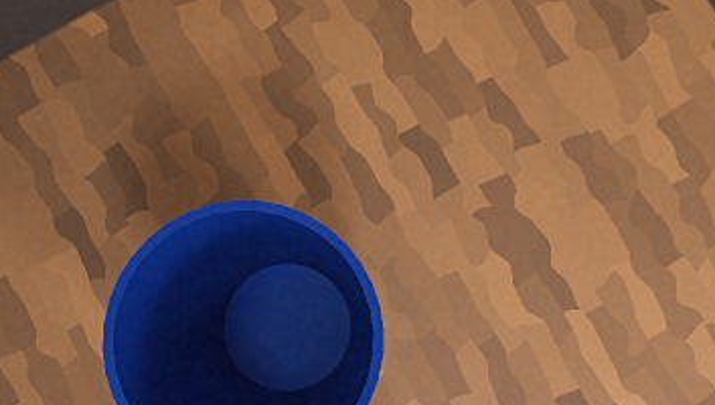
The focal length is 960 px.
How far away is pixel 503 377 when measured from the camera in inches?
14.96

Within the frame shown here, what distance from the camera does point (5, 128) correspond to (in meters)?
0.398

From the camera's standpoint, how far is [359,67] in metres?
0.394

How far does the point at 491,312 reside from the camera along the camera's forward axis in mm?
383

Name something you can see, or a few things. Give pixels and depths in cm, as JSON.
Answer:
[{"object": "cup", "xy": [244, 341], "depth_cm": 38.2}]

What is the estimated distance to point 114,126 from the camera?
39.6cm

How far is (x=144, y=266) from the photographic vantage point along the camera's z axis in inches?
11.12

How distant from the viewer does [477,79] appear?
0.392 metres

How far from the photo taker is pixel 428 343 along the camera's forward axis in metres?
0.383
